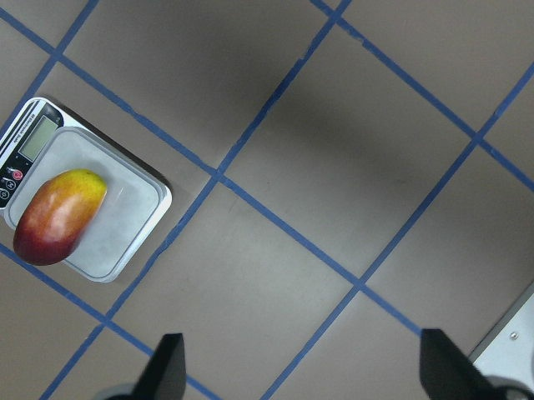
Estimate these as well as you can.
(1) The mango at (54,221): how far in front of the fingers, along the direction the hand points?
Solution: 9.3 in.
